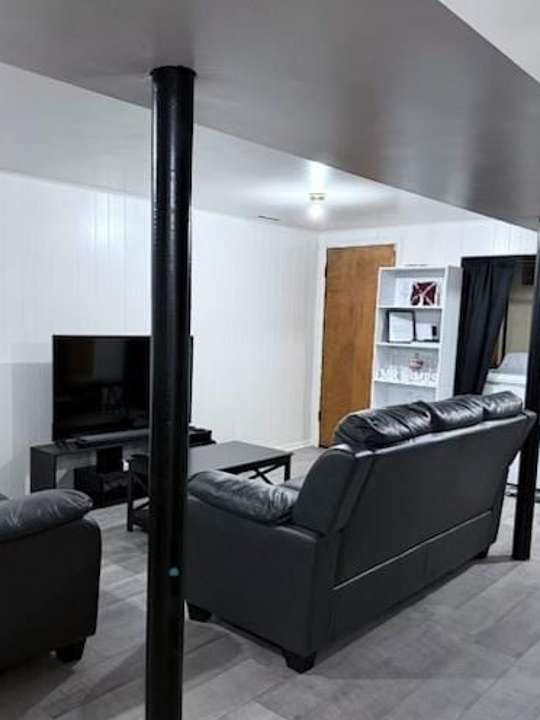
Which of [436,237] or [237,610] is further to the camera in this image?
[436,237]

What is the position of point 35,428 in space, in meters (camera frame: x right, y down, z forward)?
(-1.76, 0.52, 4.75)

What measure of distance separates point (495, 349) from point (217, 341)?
2685 millimetres

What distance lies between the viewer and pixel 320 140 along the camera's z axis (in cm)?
252

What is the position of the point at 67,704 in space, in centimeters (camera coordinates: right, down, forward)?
(-76, 129, 233)

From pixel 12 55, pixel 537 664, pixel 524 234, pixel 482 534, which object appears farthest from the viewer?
pixel 524 234

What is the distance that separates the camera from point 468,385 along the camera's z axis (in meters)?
6.08

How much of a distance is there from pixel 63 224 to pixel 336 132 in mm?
3006

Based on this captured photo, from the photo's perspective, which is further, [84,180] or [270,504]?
[84,180]

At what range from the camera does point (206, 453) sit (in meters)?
4.62

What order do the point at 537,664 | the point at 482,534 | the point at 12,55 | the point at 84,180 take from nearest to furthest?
1. the point at 12,55
2. the point at 537,664
3. the point at 482,534
4. the point at 84,180

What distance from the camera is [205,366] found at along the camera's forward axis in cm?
606

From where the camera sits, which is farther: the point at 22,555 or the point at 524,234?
the point at 524,234

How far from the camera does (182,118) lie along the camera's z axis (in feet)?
5.76

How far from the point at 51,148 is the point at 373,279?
151 inches

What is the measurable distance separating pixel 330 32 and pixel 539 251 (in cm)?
295

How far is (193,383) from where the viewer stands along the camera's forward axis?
595 cm

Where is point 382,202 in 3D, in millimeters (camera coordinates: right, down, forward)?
(872, -1220, 5115)

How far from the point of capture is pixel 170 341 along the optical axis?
1.77 m

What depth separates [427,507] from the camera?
3.14 m

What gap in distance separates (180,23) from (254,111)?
70cm

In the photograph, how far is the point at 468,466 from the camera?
10.9ft

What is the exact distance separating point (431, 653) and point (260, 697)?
86 cm
